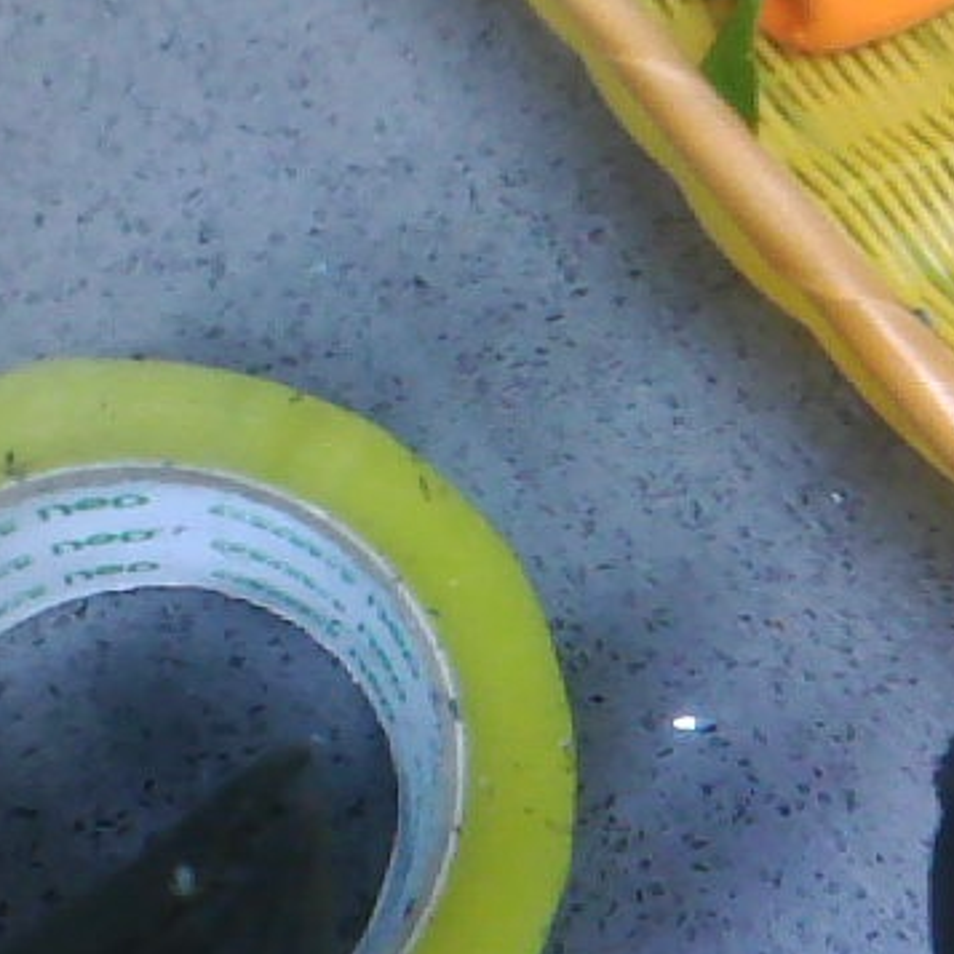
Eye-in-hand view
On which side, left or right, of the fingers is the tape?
Left.
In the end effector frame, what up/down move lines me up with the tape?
1.6 cm up.
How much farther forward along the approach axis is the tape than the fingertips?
6.7 cm.
